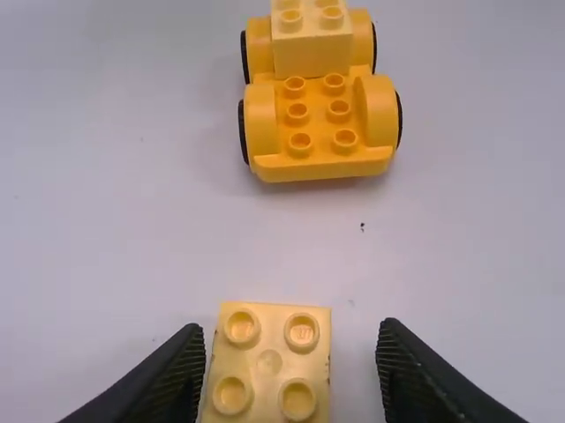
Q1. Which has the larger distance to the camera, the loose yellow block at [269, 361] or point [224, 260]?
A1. point [224, 260]

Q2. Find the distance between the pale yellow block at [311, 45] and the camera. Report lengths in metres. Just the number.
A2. 0.134

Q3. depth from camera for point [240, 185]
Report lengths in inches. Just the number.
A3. 5.7

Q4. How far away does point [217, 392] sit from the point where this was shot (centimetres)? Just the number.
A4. 8.5

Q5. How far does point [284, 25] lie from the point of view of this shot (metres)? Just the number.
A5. 0.132

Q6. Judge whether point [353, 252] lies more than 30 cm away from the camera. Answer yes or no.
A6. no

